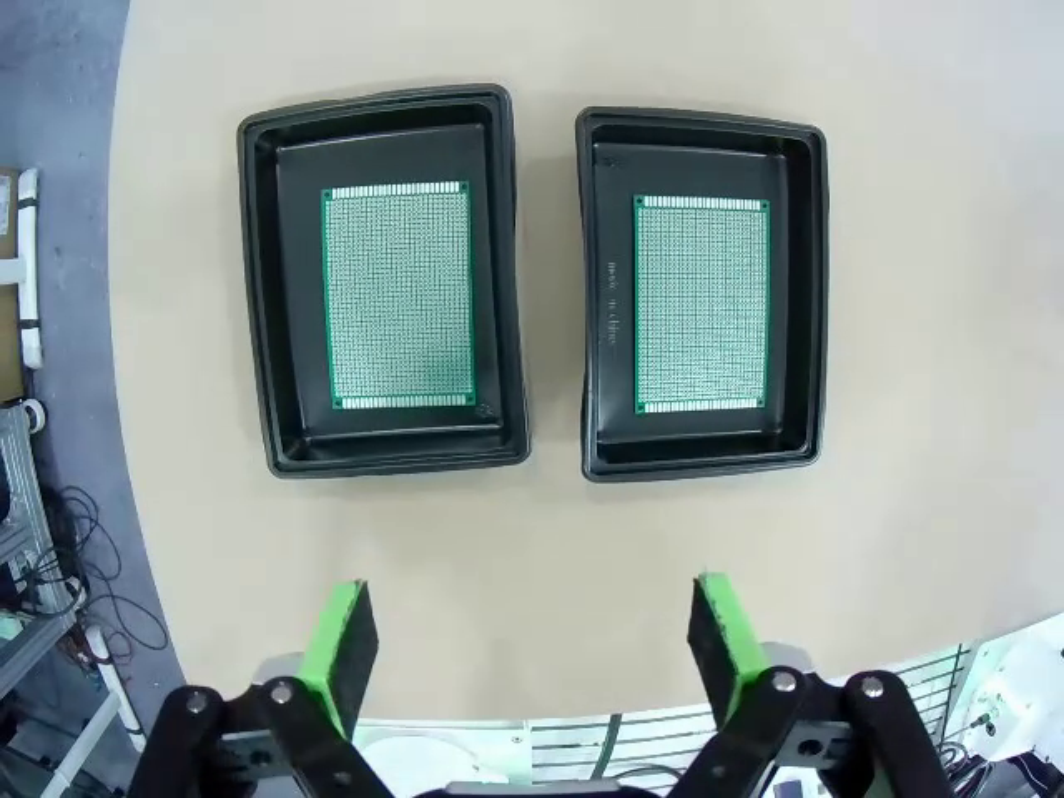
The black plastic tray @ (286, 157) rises 3.1 cm from the table.
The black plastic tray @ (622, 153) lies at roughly 29.9 cm from the camera.
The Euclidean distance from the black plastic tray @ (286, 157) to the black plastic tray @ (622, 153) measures 18.1 cm.
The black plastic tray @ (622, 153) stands 3.2 cm high.
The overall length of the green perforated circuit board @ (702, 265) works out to 12.0 cm.
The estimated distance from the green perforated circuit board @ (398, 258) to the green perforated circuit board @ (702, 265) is 16.5 cm.
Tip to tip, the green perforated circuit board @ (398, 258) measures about 12.0 cm.
